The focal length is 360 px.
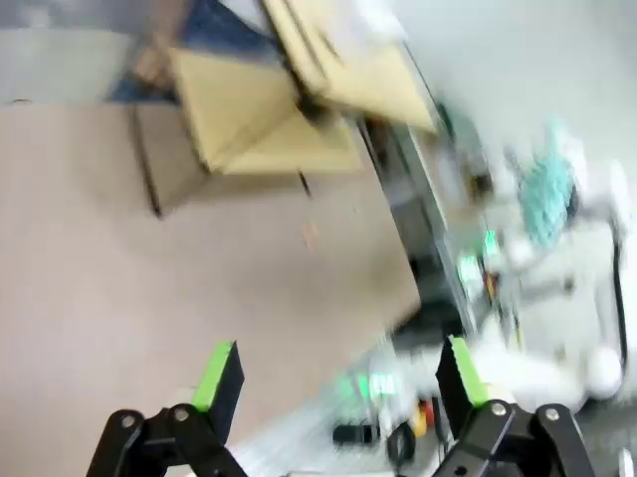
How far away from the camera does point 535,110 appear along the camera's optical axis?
8.954ft

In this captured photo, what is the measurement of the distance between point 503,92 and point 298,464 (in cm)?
332.7

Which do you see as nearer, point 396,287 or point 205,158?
point 205,158

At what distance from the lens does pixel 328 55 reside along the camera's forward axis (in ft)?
1.27

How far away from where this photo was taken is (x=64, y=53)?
117.3 centimetres

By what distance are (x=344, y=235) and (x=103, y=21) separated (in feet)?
5.51

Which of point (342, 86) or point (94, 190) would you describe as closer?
point (342, 86)

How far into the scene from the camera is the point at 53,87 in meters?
1.12

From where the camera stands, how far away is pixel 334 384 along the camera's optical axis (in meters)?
0.92

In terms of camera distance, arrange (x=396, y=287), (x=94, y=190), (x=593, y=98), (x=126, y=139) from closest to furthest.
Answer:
(x=94, y=190) < (x=126, y=139) < (x=396, y=287) < (x=593, y=98)

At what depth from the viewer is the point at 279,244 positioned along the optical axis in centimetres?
72.7

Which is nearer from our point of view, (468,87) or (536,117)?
(536,117)

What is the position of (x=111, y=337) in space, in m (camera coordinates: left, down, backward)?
(0.282, 0.127, -0.424)

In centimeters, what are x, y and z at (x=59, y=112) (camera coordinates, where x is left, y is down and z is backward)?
(40.6, -20.5, -43.3)

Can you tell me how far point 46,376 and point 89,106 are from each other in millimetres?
416

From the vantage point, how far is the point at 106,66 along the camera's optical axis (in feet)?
4.42

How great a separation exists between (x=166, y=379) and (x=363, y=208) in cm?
72.3

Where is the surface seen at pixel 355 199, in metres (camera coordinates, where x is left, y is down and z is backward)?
(-0.102, -0.126, -1.008)

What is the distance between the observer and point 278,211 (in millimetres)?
753

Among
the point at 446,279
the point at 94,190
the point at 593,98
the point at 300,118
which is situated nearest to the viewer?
the point at 94,190

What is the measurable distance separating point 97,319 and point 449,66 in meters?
3.47

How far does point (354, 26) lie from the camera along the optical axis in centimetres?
37.0

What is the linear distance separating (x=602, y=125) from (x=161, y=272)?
3.51 metres
